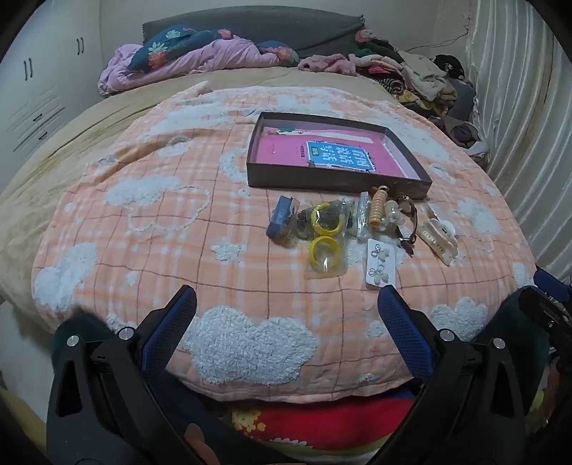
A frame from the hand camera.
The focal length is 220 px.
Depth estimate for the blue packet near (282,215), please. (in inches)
I'd estimate 9.6 in.
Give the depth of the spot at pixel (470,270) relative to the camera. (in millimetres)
241 mm, roughly.
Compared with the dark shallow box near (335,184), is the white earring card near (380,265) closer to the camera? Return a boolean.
true
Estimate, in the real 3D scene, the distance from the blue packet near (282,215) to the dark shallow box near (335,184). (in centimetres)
11.2 cm
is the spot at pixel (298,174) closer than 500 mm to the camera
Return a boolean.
true
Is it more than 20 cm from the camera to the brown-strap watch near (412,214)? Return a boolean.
true
